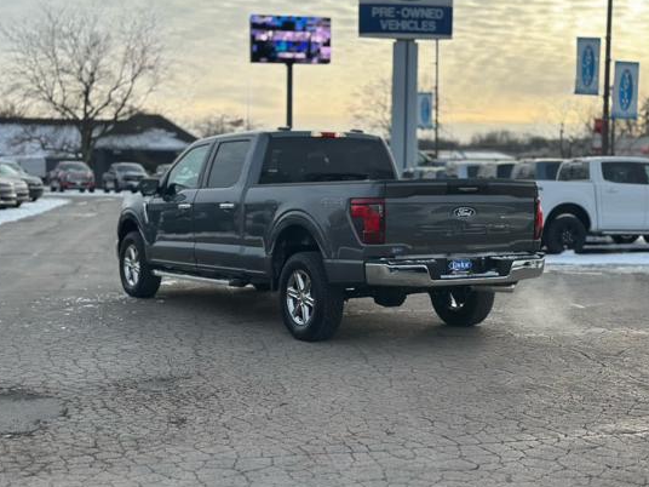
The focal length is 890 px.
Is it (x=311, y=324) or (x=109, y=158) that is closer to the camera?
(x=311, y=324)

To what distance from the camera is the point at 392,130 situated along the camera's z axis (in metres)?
30.2

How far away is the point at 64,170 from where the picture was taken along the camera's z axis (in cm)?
5417

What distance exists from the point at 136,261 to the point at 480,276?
16.3ft

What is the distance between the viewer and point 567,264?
1502cm

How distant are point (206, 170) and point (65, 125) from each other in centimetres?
6571

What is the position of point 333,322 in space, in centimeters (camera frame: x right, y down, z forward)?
(8, 72, 807)

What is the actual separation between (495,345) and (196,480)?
13.6 ft

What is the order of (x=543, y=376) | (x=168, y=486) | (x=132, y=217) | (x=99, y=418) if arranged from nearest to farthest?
(x=168, y=486)
(x=99, y=418)
(x=543, y=376)
(x=132, y=217)

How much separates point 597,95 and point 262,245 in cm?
1842

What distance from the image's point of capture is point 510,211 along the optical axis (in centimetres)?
815

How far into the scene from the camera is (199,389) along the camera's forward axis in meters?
6.45

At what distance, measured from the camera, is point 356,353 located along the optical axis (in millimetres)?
7722

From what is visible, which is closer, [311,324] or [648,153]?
[311,324]

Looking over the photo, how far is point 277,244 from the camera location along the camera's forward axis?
8.66m

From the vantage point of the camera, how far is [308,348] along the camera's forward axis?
7910 mm

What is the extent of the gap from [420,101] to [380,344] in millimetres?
42542

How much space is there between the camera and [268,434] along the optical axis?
5364 millimetres

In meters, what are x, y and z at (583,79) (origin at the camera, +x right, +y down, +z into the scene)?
(7.07, -4.49, 24.21)

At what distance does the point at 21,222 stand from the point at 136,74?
1707 inches

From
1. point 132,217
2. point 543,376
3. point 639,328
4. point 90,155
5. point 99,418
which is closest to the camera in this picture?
point 99,418

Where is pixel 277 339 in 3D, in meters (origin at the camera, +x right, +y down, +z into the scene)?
(-0.43, 0.89, 8.32)

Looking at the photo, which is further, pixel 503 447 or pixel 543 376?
pixel 543 376
